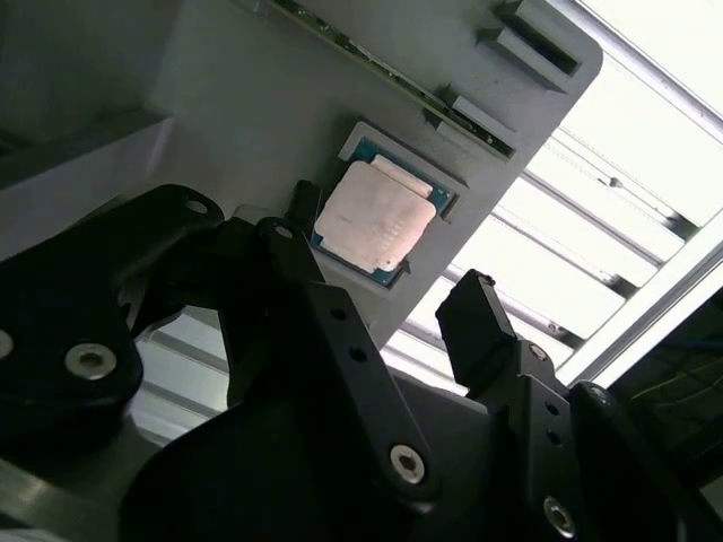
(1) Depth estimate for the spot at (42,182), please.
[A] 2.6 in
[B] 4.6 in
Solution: [B] 4.6 in
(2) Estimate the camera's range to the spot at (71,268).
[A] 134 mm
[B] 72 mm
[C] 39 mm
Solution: [B] 72 mm
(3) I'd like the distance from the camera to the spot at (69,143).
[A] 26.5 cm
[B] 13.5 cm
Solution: [B] 13.5 cm
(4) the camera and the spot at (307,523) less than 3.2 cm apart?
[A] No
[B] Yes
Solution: [A] No
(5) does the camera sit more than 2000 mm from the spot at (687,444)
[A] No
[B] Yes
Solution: [A] No
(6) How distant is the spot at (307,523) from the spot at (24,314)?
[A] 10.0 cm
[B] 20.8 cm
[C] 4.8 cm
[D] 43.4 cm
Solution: [C] 4.8 cm
